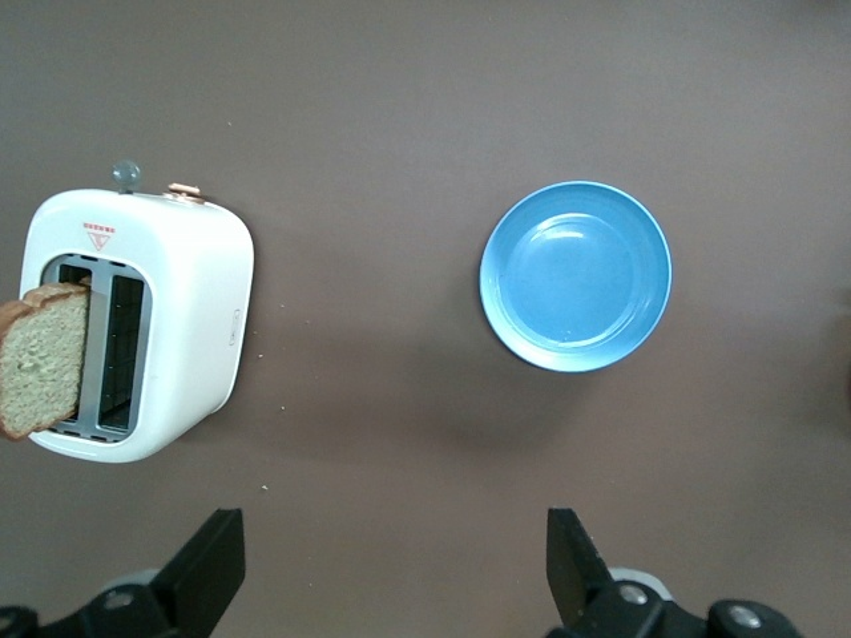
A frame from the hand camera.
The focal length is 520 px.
1. In the wrist cam, what up/down offset separates the end effector's pointing axis from the blue plate at (575, 278)?
The up/down move of the end effector in its own frame that lines it up with the blue plate at (575, 278) is 7.7 centimeters up.
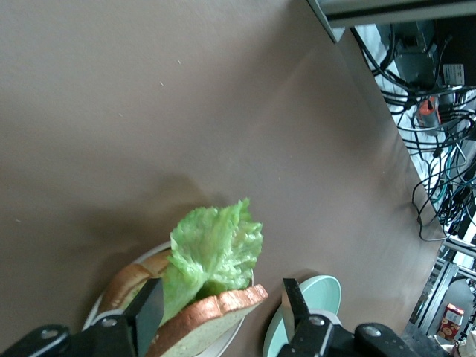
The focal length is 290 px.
2. In the wrist cam, what up/down offset separates the end effector's pointing axis from the bread at (189, 332)?
The up/down move of the end effector in its own frame that lines it up with the bread at (189, 332) is 6.3 centimeters down.
